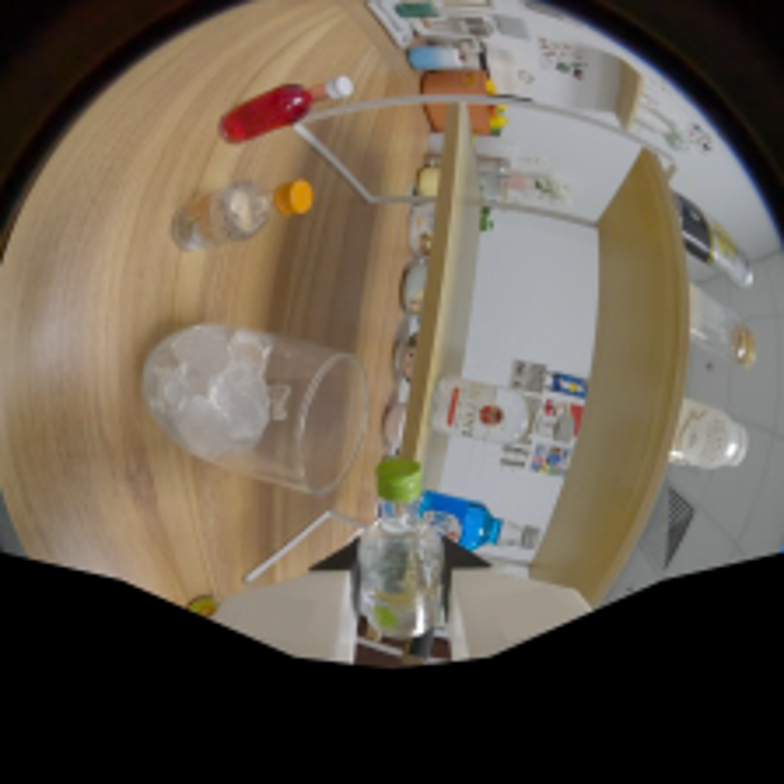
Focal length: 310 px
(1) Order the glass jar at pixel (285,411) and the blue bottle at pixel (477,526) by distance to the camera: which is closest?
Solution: glass jar
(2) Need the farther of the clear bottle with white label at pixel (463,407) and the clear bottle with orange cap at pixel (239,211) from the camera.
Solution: clear bottle with white label
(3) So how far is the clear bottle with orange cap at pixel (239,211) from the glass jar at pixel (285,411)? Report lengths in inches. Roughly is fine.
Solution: 4
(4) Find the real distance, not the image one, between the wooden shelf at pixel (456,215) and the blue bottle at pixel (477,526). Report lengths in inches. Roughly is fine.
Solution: 8
